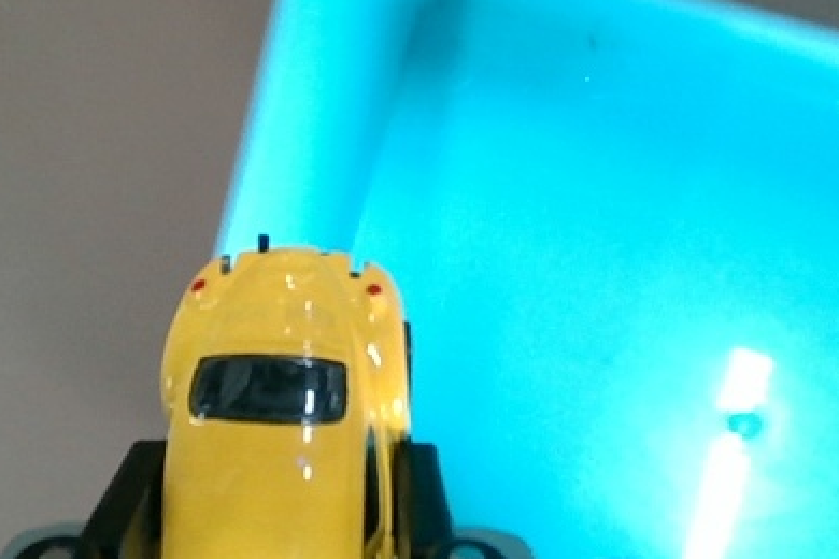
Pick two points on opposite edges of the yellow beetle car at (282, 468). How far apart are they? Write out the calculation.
Physical size ≈ 3.7 cm
Opposite edges: (166, 468), (392, 468)
Size in the image = 392 − 166 = 226 px
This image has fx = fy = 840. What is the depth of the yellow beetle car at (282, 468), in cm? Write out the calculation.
Depth = focal length × physical size / size in the image = 840 × 3.7 / 226 = 13.8 cm
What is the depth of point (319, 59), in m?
0.280
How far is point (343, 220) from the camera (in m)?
0.300
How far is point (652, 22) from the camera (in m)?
0.265
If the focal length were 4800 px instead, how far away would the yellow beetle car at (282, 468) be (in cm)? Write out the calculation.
Depth = focal length × physical size / size in the image = 4800 × 3.7 / 226 = 78.6 cm
